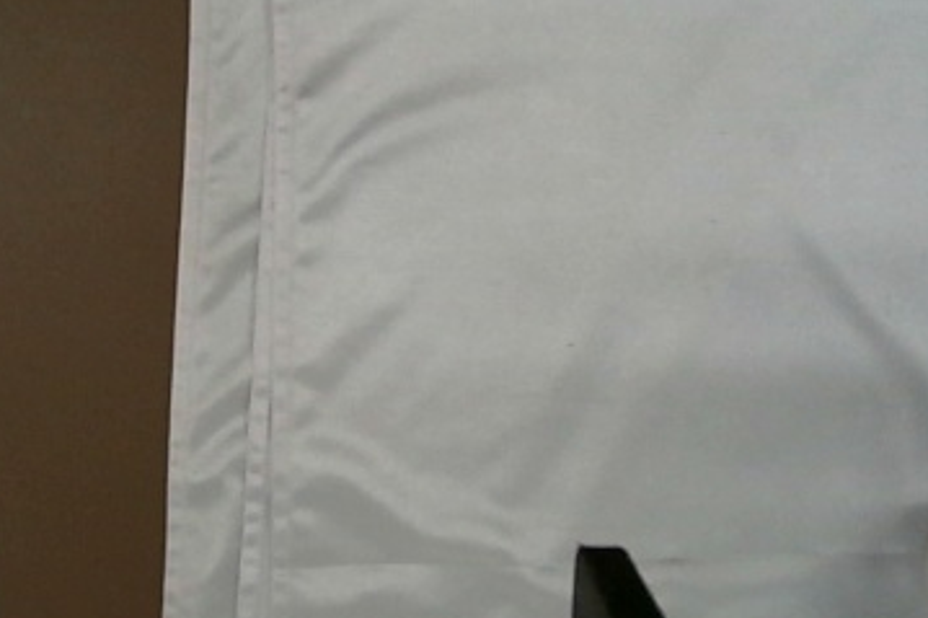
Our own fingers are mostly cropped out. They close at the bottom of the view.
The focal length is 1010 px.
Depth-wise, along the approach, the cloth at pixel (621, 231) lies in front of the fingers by 0.382 m.
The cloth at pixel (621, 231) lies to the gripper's right.
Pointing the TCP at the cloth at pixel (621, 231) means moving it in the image up.
